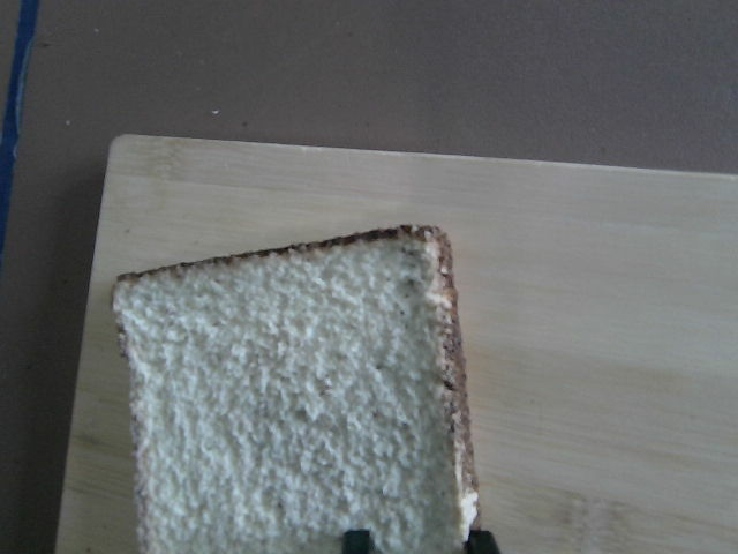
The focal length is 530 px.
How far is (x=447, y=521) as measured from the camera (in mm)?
130

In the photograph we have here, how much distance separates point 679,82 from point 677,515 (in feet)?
0.409

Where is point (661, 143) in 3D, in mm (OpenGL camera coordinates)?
(88, 40, -161)

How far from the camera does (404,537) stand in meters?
0.132

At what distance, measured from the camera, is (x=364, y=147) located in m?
0.185

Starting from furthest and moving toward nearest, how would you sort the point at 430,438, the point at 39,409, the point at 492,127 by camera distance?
the point at 39,409
the point at 492,127
the point at 430,438

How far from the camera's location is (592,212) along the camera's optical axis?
15.5 centimetres

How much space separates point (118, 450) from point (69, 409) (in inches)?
1.46

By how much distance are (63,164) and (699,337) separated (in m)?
0.234

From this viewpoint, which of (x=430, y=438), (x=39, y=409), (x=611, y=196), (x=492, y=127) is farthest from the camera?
(x=39, y=409)

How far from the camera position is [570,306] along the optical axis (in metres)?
0.154

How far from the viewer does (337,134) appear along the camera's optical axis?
188 mm

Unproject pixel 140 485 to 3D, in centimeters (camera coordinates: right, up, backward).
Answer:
(-6.5, -6.0, -15.1)

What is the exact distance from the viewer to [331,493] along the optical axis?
13.7cm

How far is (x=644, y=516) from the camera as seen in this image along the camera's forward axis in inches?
5.70

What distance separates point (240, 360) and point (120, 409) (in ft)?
0.233

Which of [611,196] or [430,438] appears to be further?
[611,196]

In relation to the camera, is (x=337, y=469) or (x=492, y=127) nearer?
(x=337, y=469)

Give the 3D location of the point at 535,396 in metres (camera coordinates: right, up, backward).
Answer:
(0.048, -0.035, -0.154)

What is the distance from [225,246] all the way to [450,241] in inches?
2.98

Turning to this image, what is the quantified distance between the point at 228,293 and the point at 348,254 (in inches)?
1.41

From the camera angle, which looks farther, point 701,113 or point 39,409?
point 39,409

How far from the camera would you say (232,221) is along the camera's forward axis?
0.181 m
